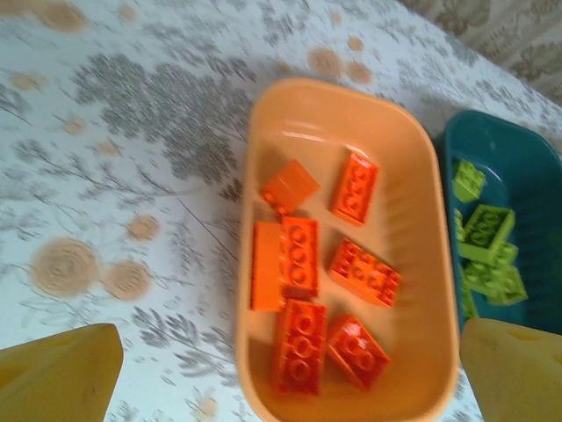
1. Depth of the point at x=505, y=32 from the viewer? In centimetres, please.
45.4
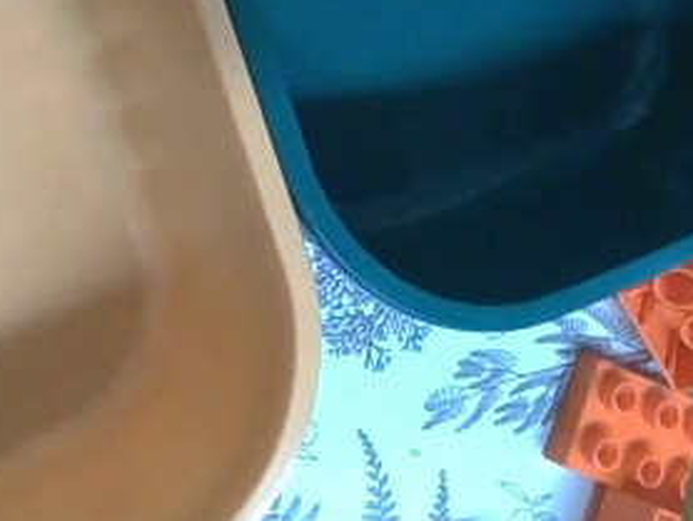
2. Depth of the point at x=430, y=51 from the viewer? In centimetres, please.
26.2
